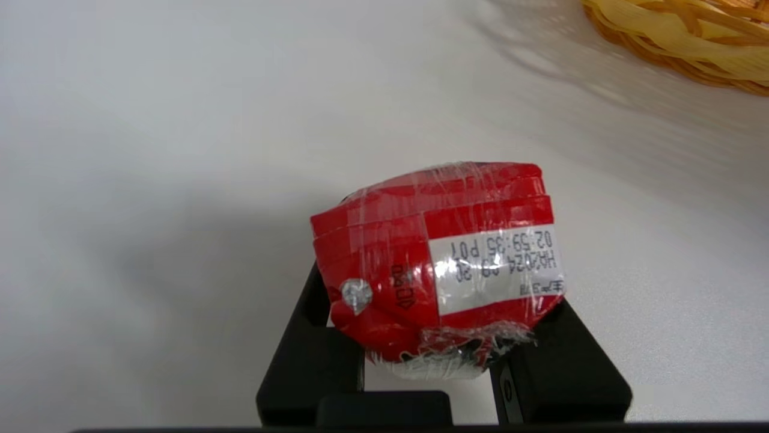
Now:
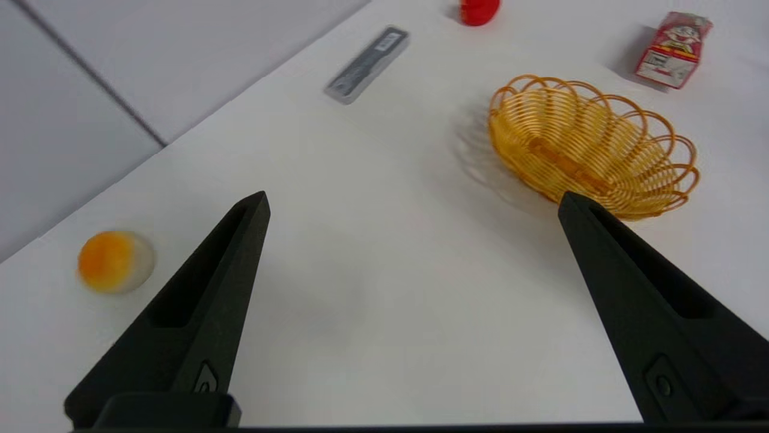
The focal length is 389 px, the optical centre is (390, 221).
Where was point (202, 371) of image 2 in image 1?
on the gripper
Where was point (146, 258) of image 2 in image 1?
out of view
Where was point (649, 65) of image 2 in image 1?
out of view
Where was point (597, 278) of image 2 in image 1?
on the gripper
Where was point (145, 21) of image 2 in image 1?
out of view
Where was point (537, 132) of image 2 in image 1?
out of view
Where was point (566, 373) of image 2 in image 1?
out of view
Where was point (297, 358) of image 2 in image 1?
out of view
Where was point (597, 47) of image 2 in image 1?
out of view
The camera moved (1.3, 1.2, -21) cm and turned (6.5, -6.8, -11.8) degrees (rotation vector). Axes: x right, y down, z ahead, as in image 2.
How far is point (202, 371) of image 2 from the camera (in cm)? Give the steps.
Same point in image 1: it moves with the camera, so can't triangulate
Estimated depth ≈ 7.4 cm
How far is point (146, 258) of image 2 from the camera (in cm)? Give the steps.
Same point in image 1: out of view, so can't triangulate
Estimated depth ≈ 37.0 cm
